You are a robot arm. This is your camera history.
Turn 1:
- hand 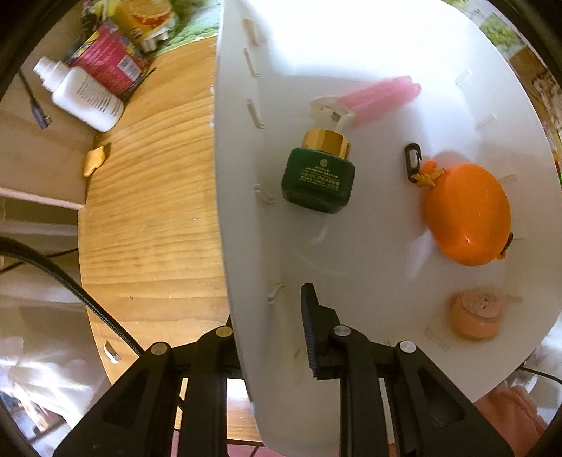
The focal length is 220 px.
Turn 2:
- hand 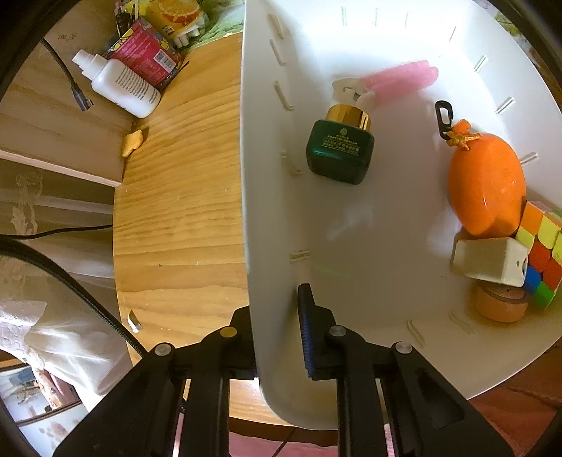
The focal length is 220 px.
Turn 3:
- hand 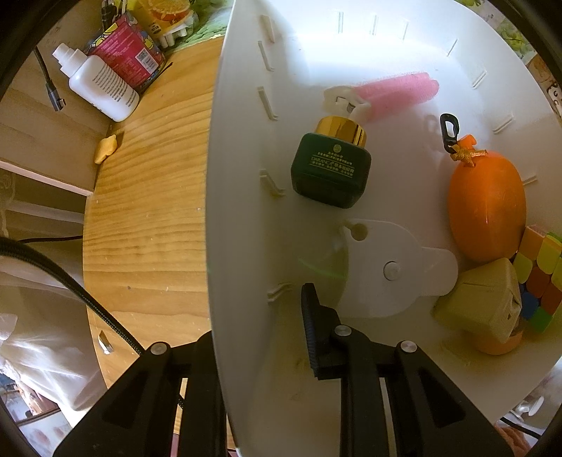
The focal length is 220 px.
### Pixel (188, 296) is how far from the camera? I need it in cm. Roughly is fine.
24

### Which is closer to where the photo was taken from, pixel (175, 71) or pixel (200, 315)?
pixel (200, 315)

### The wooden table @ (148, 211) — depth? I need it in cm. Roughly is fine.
26

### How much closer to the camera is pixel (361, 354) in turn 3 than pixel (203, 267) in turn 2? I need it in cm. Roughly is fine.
21

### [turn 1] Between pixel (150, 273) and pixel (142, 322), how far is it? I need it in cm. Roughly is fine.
8

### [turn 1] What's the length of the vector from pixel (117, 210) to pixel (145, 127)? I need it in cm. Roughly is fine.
14

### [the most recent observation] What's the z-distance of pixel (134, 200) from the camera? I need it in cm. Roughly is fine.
27

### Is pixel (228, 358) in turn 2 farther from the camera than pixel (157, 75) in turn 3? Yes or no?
No.

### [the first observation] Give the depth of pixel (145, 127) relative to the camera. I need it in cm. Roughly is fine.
27

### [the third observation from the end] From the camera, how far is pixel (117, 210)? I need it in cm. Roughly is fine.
26

